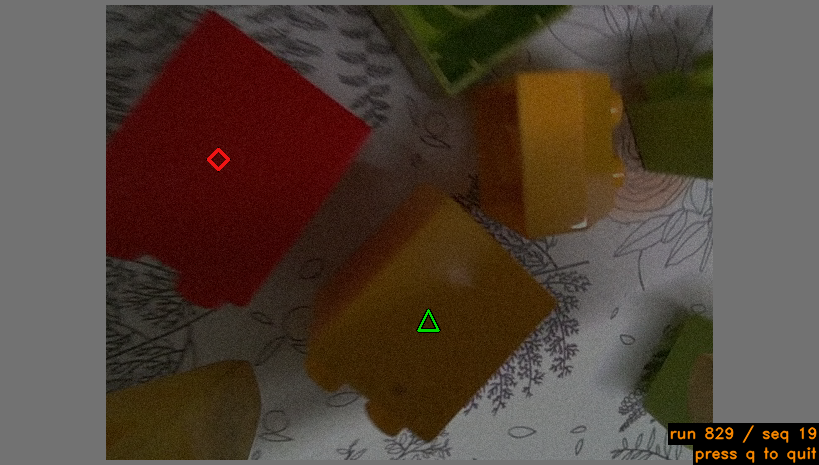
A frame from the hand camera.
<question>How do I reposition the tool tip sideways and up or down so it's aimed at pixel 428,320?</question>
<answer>0.8 cm left, then 1.3 cm up</answer>
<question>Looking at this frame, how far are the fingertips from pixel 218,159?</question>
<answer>6.1 cm</answer>
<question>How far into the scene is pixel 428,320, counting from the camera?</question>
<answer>9.0 cm</answer>
